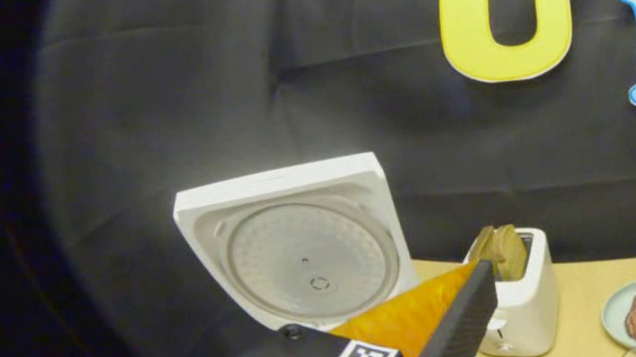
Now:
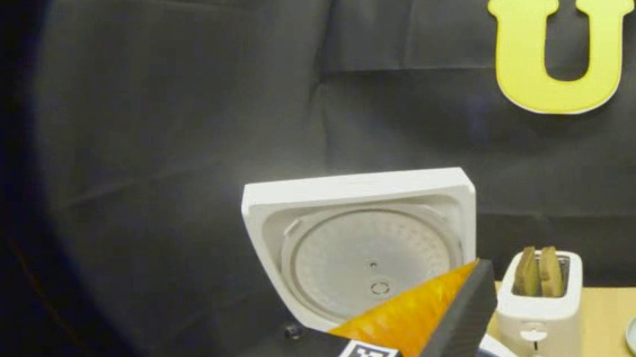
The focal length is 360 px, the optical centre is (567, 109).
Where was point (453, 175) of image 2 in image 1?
[362, 161]
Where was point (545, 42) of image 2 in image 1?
[488, 7]
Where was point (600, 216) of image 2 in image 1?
[570, 185]
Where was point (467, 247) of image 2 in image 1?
[395, 235]
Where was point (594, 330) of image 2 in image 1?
[570, 314]
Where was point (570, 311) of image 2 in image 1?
[529, 294]
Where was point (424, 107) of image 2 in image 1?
[378, 92]
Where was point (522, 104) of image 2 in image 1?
[473, 74]
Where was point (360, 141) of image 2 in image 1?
[324, 135]
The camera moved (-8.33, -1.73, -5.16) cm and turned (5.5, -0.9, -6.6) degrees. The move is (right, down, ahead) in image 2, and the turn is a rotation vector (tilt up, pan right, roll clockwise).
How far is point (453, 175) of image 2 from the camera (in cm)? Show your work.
Same point in image 1: (362, 161)
Lens distortion: too large to triangulate
Depth: about 37.8 cm
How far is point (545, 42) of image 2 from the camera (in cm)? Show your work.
Same point in image 1: (488, 7)
Lens distortion: too large to triangulate
Depth: about 83.7 cm
